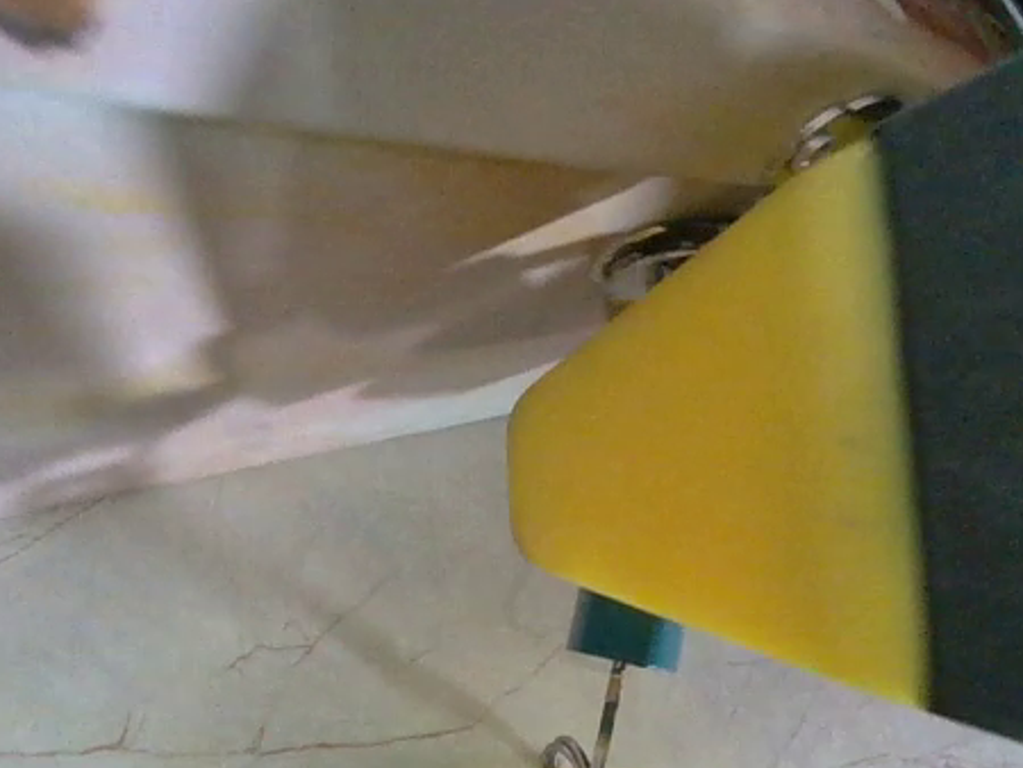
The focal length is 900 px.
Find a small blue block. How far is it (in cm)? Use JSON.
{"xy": [612, 632], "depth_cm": 9.1}
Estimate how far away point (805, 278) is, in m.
0.054
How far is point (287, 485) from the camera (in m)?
0.119
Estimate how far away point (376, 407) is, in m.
0.112
